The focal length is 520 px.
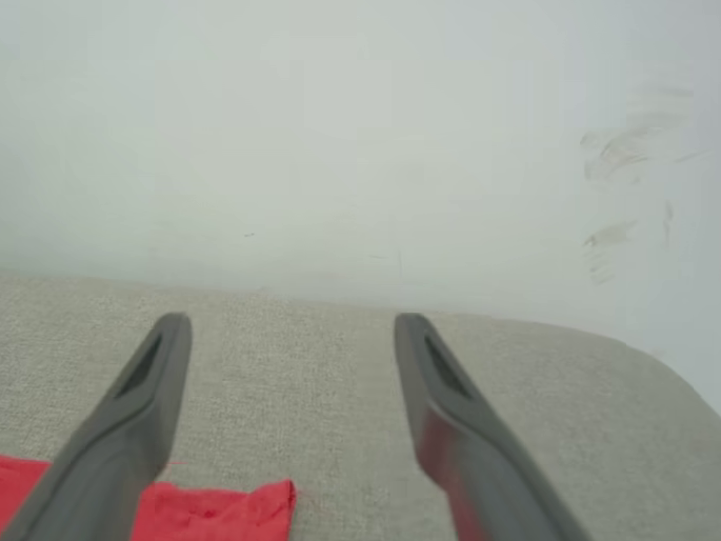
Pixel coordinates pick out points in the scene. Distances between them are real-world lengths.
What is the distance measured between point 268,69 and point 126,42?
0.130 m

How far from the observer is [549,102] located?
1.621 feet

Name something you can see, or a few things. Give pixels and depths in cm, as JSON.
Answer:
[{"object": "white wall", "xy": [289, 84], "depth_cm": 47.3}]

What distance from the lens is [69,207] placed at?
0.511 m

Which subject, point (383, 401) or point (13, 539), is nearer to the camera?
point (13, 539)

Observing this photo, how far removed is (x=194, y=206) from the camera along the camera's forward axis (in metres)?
0.520

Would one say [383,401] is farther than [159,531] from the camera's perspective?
Yes

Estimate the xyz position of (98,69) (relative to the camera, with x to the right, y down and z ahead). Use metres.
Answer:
(-0.242, -0.187, 0.454)

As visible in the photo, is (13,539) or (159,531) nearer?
(13,539)

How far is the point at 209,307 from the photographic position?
14.53 inches

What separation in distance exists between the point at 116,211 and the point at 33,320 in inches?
8.90

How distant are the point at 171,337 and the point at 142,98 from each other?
1.469ft

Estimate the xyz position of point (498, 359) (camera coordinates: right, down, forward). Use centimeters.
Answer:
(9.5, 6.2, 37.3)

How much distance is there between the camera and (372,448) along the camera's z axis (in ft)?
0.890

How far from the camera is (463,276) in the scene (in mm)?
572

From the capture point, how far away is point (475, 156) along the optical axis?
513mm

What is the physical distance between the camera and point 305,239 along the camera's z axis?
0.545m

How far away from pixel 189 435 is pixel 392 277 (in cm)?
34.7
